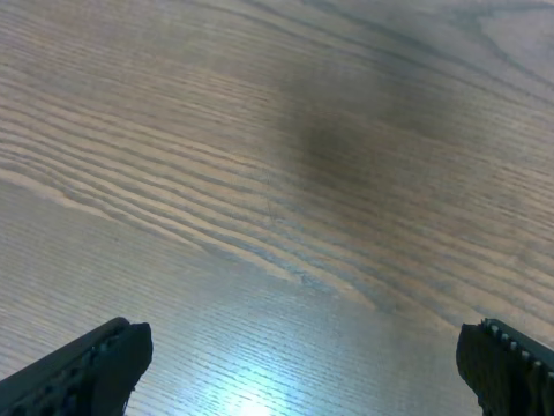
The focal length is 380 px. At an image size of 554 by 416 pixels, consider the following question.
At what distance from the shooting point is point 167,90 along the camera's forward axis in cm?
32.2

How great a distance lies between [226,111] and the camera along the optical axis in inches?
12.34

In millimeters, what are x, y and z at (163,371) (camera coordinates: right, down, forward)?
(-84, 122, 285)

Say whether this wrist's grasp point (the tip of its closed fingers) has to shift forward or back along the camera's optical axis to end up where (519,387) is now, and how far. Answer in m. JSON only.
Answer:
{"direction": "back", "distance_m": 0.023}

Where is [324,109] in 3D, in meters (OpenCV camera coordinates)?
(0.040, -0.081, 0.305)

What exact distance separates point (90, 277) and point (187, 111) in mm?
152

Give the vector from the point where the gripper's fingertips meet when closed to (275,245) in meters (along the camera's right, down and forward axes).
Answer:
(-0.007, -0.005, 0.196)

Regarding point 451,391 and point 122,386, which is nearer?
point 122,386

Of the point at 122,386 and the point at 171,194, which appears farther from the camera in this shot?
the point at 171,194

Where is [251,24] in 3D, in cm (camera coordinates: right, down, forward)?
(-2.2, -15.7, 32.4)

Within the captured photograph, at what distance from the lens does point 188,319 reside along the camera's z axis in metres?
0.289

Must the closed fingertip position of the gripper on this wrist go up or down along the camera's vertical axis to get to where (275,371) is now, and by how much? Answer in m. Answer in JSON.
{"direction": "down", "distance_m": 0.086}

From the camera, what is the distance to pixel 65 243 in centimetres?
30.9

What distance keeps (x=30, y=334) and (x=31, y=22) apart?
266 millimetres

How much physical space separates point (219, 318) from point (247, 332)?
0.023 meters

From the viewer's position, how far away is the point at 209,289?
0.291 meters

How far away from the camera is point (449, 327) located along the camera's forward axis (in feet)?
0.878

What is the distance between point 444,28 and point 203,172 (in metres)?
0.236

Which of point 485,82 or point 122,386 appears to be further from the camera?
point 485,82

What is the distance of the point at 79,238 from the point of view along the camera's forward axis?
1.012 ft

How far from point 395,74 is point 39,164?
303 millimetres

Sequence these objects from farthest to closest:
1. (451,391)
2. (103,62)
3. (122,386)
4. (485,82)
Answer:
(103,62) → (485,82) → (451,391) → (122,386)

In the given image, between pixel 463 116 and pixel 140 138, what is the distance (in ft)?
0.868

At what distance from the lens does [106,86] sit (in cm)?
32.8

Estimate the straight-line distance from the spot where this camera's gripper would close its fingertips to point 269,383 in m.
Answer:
0.204

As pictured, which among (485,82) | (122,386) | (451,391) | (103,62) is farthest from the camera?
(103,62)

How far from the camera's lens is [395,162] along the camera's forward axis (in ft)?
0.958
